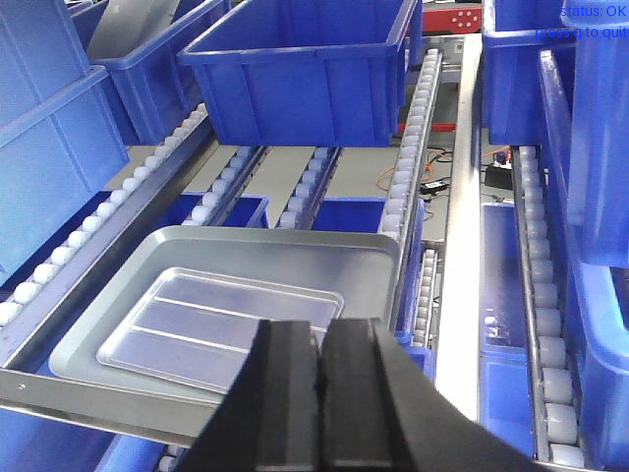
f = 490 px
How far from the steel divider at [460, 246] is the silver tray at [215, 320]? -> 287 millimeters.
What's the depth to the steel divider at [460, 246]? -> 552 millimeters.
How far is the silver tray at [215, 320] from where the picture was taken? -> 539 millimeters.
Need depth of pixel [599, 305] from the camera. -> 295 millimeters.
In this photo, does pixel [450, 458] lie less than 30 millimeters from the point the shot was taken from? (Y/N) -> N.
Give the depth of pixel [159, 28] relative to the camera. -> 906 millimeters.
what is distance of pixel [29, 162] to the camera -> 648 millimeters.
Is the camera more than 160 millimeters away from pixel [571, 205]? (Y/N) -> Y.
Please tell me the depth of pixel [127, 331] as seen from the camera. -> 543 millimeters.
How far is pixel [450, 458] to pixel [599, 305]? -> 276 millimeters.
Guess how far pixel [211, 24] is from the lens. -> 1016 millimeters.
